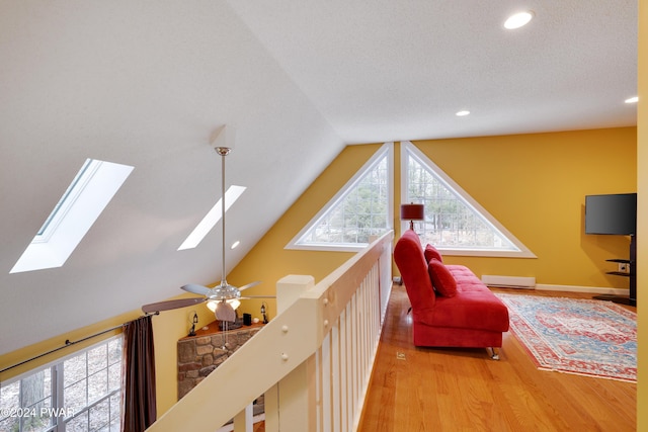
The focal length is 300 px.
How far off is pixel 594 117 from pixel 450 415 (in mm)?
4353

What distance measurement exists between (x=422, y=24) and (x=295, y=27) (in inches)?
33.9

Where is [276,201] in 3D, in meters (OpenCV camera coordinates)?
(-0.79, -0.24, 5.03)

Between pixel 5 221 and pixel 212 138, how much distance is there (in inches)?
58.6

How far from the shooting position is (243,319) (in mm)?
5734

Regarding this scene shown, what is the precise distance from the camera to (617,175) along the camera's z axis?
436 cm

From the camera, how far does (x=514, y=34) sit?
2146 mm

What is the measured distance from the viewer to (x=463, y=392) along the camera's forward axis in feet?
6.26

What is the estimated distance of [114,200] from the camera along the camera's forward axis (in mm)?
2475

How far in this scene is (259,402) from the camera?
4.69 metres

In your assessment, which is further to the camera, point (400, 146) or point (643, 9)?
point (400, 146)

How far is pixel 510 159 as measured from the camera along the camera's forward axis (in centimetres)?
475

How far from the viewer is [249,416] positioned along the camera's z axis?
813 millimetres

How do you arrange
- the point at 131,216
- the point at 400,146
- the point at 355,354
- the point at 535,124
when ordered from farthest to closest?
1. the point at 400,146
2. the point at 535,124
3. the point at 131,216
4. the point at 355,354

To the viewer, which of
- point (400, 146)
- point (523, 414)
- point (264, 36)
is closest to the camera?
point (523, 414)

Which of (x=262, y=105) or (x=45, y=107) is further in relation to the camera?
(x=262, y=105)

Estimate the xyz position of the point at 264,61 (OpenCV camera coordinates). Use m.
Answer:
(-0.47, -1.22, 2.37)

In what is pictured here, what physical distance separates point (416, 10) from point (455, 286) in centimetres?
205

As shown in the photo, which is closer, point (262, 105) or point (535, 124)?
point (262, 105)

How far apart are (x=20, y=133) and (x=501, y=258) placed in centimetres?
557

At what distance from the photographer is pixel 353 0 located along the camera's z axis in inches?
70.1

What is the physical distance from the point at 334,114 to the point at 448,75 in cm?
142

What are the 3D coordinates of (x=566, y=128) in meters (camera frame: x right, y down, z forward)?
(3.59, -1.29, 4.44)
